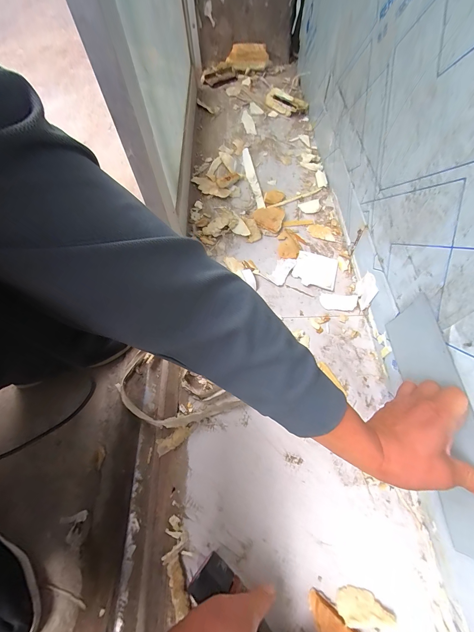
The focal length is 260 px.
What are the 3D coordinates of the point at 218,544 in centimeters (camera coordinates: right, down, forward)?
(-2.8, 34.2, 39.6)

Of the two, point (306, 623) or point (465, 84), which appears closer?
point (465, 84)

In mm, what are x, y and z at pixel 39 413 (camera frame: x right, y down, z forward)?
(-405, 199, 543)

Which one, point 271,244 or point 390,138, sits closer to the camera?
point 390,138

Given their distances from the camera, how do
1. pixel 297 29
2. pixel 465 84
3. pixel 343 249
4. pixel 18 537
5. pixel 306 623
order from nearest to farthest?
pixel 465 84 < pixel 306 623 < pixel 18 537 < pixel 343 249 < pixel 297 29

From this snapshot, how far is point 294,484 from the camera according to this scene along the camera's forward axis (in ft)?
1.41

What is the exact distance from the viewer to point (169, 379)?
19.69 inches

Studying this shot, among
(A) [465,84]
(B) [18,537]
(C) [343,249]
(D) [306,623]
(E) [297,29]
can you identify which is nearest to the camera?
(A) [465,84]

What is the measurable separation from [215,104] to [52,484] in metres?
1.35

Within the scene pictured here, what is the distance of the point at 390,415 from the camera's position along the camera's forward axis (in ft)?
1.06

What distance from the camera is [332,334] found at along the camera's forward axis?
550 millimetres

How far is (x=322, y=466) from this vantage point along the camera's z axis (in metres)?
0.44

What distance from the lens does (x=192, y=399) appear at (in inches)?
19.39

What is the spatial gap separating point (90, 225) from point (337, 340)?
0.49 meters

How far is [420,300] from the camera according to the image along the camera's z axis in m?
0.39

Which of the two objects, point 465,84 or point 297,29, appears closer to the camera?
point 465,84

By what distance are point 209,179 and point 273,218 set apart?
25.7cm

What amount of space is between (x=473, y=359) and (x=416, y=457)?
0.438ft

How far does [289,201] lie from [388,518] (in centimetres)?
72.7

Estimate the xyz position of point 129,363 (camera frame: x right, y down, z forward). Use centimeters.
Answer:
(-22.3, 9.8, 55.1)

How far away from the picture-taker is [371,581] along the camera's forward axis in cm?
37.5

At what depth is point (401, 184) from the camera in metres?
0.43

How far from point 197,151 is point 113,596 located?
3.631 feet
